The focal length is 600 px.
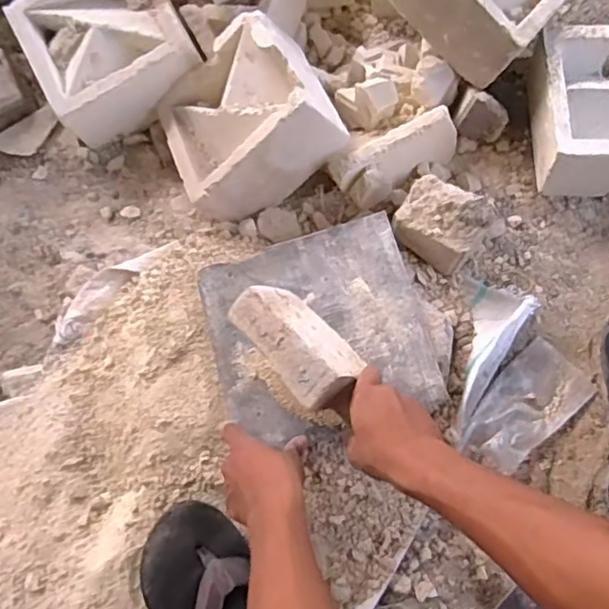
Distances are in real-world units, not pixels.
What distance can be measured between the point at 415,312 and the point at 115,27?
1.822ft

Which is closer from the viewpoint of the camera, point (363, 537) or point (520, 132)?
point (363, 537)

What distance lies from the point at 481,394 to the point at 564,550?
0.346 metres

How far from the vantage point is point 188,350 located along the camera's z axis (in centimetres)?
73.5

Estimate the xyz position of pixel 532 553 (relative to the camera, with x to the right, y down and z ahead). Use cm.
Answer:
(15.3, 16.5, 37.3)

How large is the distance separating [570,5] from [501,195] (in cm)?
34.4

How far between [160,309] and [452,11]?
0.519 meters

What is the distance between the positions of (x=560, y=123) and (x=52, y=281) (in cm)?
69.5

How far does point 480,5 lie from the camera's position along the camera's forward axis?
0.731 meters

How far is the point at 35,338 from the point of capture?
2.796ft

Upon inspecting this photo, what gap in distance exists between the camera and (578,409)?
2.270 feet

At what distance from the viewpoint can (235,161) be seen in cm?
76.8

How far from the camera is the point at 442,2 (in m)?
0.759

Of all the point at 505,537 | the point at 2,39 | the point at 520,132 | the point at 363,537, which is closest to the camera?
the point at 505,537

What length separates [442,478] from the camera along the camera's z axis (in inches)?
18.45

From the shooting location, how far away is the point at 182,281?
79.8 centimetres

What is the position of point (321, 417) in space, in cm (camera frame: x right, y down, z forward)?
(2.6, 12.8, 67.5)

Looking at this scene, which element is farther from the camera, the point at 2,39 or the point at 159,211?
the point at 2,39

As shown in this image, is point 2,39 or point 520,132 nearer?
point 520,132

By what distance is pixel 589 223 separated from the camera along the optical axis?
2.584ft

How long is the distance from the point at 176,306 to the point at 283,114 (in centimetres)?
26.4

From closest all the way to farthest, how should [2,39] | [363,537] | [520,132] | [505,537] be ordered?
[505,537] → [363,537] → [520,132] → [2,39]

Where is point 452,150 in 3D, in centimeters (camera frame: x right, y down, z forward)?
(21.3, -21.3, 83.2)
